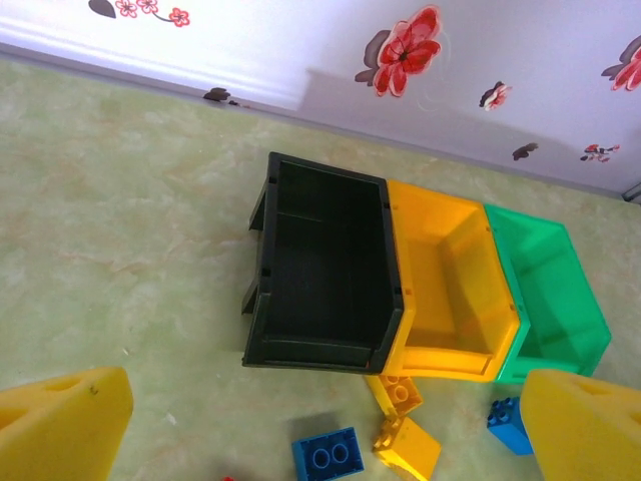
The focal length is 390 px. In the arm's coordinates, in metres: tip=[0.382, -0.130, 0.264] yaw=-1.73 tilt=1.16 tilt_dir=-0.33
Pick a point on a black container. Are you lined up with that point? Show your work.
Black container: pixel (324, 298)
Going straight down, the gripper lands at: (201, 462)
Error right in the image: about 0.090 m
Error up in the image: about 0.146 m
Image right, in the arm's axes = (cos(yaw), sin(yaw)) = (cos(-1.73), sin(-1.73)) = (-0.159, -0.987)
Image up, in the arm's axes = (-sin(yaw), cos(yaw)) = (0.987, -0.159)
Move = error right * image right + error up * image up = 0.090 * (-0.159, -0.987) + 0.146 * (0.987, -0.159) = (0.130, -0.112) m
Goal = tip + move = (0.382, -0.130) + (0.130, -0.112) = (0.512, -0.242) m
Length of the move = sqrt(0.130^2 + (-0.112)^2) = 0.172 m
Lined up (within 0.02 m)? 0.172 >= 0.02, so no
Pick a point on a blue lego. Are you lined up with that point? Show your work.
Blue lego: pixel (328, 456)
Going straight down, the gripper lands at: (201, 462)
Error right in the image: about 0.090 m
Error up in the image: about 0.007 m
Image right, in the arm's axes = (cos(yaw), sin(yaw)) = (cos(-1.73), sin(-1.73)) = (-0.159, -0.987)
Image up, in the arm's axes = (-sin(yaw), cos(yaw)) = (0.987, -0.159)
Move = error right * image right + error up * image up = 0.090 * (-0.159, -0.987) + 0.007 * (0.987, -0.159) = (-0.007, -0.090) m
Goal = tip + move = (0.382, -0.130) + (-0.007, -0.090) = (0.375, -0.220) m
Length of the move = sqrt((-0.007)^2 + (-0.090)^2) = 0.090 m
Lined up (within 0.02 m)? 0.090 >= 0.02, so no
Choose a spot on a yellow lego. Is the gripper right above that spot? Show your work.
Yellow lego: pixel (404, 446)
Going straight down, the gripper lands at: (201, 462)
Error right in the image: about 0.151 m
Error up in the image: about 0.016 m
Image right, in the arm's axes = (cos(yaw), sin(yaw)) = (cos(-1.73), sin(-1.73)) = (-0.159, -0.987)
Image up, in the arm's axes = (-sin(yaw), cos(yaw)) = (0.987, -0.159)
Move = error right * image right + error up * image up = 0.151 * (-0.159, -0.987) + 0.016 * (0.987, -0.159) = (-0.008, -0.152) m
Goal = tip + move = (0.382, -0.130) + (-0.008, -0.152) = (0.374, -0.282) m
Length of the move = sqrt((-0.008)^2 + (-0.152)^2) = 0.152 m
Lined up (within 0.02 m)? 0.152 >= 0.02, so no
